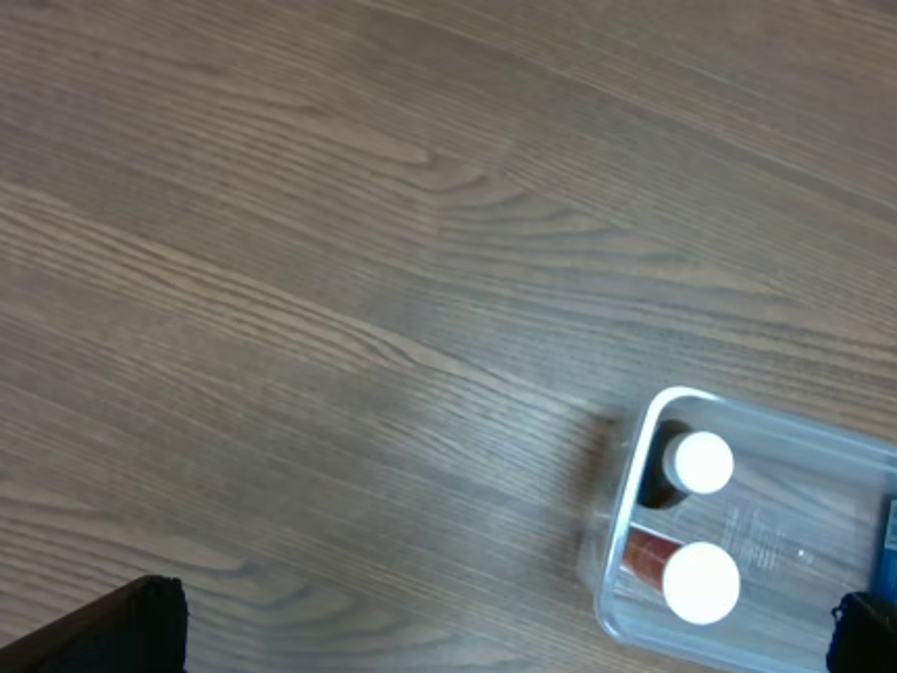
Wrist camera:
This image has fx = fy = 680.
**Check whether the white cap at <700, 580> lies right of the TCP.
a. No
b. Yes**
b. Yes

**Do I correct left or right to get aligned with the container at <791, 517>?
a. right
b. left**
a. right

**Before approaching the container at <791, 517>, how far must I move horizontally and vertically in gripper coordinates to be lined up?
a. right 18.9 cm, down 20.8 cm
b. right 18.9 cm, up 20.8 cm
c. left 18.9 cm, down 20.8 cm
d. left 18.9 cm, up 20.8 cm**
a. right 18.9 cm, down 20.8 cm

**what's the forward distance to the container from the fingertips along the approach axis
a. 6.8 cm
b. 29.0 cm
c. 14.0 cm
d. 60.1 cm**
b. 29.0 cm

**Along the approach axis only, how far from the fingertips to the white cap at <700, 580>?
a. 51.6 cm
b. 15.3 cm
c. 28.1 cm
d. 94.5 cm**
b. 15.3 cm

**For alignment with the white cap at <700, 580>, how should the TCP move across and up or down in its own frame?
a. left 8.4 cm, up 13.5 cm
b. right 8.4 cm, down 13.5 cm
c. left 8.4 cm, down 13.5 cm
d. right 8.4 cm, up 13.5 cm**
b. right 8.4 cm, down 13.5 cm

